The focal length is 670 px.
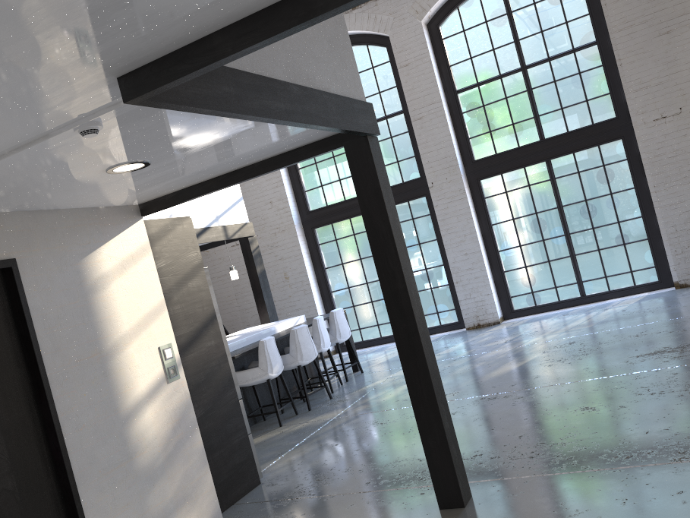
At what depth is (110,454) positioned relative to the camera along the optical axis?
404 cm

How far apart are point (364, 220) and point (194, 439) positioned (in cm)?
204

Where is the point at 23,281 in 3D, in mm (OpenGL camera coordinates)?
(-1796, -125, -3798)

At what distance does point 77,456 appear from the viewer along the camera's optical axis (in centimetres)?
384

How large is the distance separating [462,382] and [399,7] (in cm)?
613

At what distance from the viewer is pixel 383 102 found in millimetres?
10917

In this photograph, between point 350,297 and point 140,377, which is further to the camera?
point 350,297

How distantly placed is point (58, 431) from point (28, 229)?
1.15m

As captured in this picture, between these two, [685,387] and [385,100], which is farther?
[385,100]

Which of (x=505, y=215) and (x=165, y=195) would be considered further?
(x=505, y=215)

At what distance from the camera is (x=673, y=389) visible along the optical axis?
4.91 m

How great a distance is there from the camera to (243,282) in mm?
12090

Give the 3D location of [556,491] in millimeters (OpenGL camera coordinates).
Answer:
(1174, -1290, -3713)

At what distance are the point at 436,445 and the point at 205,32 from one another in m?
2.72

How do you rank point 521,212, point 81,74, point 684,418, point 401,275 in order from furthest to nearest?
point 521,212 > point 684,418 > point 401,275 > point 81,74

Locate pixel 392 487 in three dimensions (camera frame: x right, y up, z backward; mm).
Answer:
(313, -1518, -4453)

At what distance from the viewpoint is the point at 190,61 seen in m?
2.03

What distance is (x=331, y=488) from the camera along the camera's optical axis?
4.76m

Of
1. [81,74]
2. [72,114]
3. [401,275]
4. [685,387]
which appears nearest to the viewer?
[81,74]

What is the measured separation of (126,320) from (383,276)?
5.73 ft

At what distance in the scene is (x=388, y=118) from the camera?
35.8 ft

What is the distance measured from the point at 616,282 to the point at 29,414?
27.1 feet

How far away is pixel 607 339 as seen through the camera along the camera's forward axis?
23.5 ft
